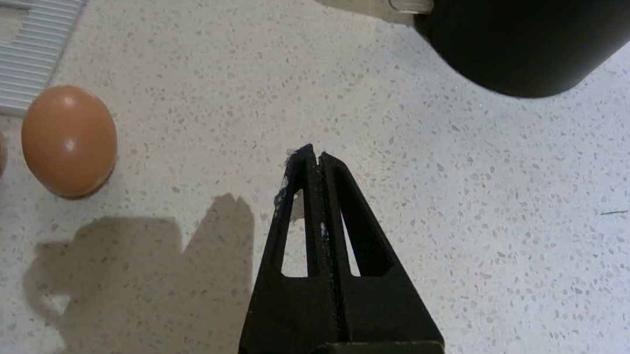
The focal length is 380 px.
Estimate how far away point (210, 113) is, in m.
0.235
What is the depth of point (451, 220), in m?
0.224
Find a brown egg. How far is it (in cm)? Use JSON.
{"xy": [68, 135], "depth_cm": 16.7}
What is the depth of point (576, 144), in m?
0.249
